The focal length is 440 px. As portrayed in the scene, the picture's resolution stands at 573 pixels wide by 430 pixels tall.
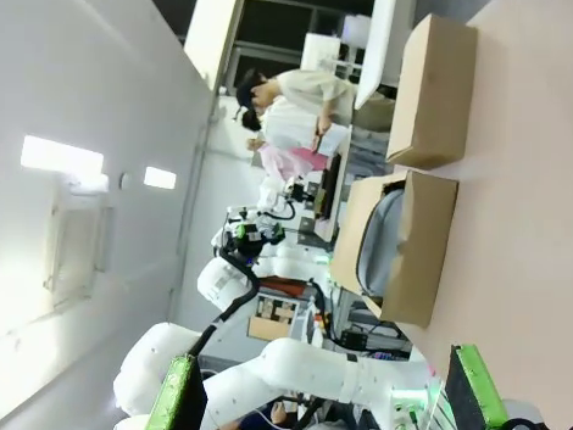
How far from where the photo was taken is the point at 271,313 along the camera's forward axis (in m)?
3.510

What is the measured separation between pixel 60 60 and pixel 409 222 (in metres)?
2.458

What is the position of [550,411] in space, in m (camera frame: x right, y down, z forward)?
(0.235, 0.171, 0.317)

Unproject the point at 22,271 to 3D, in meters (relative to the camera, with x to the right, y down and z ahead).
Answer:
(-1.543, 0.302, 2.266)

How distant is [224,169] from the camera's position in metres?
6.050

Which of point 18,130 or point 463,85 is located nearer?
point 463,85

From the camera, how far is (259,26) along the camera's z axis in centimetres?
628.9

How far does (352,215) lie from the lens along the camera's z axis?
1.013 m

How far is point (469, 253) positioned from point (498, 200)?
9.6cm

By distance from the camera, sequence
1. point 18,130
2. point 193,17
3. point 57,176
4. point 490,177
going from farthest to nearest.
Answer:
point 193,17, point 57,176, point 18,130, point 490,177

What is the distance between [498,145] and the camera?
551mm

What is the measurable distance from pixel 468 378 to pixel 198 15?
21.583ft

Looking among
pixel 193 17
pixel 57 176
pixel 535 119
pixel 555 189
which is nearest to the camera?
pixel 555 189

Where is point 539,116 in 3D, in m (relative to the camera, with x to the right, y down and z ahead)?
(0.288, -0.118, 0.444)

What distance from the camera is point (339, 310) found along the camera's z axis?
242.4cm

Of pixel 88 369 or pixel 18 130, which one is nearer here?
pixel 18 130

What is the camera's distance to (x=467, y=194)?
0.632 m

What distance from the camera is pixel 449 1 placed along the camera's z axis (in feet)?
12.041

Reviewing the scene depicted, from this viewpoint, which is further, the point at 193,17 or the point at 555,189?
the point at 193,17

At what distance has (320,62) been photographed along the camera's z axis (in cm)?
546.3

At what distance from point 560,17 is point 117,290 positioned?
3999 mm

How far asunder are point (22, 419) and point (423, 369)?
104.85 inches

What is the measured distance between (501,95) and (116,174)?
336.9cm
